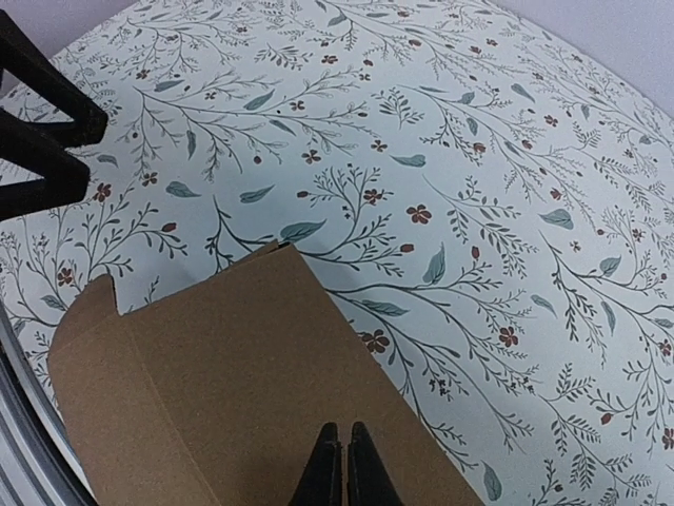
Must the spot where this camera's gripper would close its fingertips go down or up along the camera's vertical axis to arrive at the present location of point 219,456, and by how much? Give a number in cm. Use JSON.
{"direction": "down", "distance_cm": 2.5}

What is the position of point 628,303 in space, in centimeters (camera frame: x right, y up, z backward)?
(23.4, -4.2, -22.2)

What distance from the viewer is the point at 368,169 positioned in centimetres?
26.7

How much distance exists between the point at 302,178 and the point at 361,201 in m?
0.047

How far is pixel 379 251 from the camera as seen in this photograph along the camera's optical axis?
237 millimetres

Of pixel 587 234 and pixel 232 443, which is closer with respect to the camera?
pixel 232 443

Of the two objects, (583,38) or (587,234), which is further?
(583,38)

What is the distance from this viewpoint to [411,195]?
10.14 inches

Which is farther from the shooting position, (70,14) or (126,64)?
(70,14)

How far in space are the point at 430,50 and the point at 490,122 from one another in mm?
123

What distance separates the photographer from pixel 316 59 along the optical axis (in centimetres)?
33.2

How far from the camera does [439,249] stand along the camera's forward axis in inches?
9.39

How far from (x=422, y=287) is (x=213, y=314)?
0.440 feet

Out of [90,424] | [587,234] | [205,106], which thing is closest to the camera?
[90,424]

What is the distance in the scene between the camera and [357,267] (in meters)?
0.232

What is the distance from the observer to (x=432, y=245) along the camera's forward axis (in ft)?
0.787

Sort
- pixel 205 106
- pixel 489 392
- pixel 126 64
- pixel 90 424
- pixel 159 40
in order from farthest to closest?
pixel 159 40 → pixel 126 64 → pixel 205 106 → pixel 489 392 → pixel 90 424

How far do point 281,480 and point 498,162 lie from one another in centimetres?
27.5

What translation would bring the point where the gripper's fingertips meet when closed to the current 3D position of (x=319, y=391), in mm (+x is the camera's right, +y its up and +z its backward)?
(-9, -5, -47)

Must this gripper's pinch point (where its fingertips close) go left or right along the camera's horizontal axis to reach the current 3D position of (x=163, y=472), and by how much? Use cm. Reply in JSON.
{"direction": "left", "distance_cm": 6.8}

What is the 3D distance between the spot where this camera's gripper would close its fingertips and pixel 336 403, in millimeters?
46

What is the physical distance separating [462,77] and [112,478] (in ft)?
1.357

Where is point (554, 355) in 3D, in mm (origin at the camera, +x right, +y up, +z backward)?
(146, -71, -206)

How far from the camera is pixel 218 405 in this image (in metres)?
0.126

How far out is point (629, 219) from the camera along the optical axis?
0.258 metres

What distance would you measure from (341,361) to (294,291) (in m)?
0.039

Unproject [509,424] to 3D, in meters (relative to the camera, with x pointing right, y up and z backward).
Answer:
(0.105, -0.107, -0.187)
